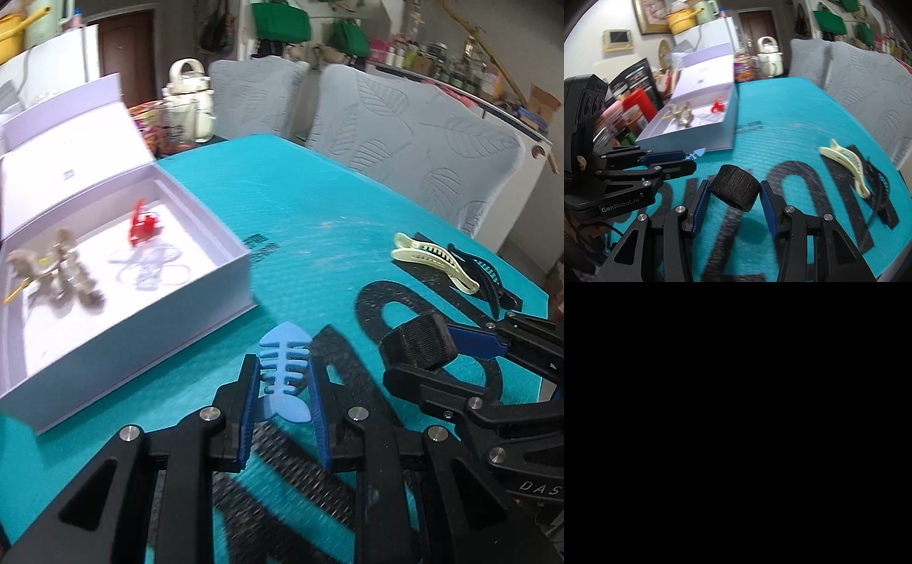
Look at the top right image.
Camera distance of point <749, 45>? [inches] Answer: 114.5 in
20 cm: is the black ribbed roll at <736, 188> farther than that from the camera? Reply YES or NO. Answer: NO
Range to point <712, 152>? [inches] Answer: 9.7 in
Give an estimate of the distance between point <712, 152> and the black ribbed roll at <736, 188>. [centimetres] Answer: 15.8 cm
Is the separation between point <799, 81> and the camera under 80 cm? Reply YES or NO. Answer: YES
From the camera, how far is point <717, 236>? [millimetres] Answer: 136 mm
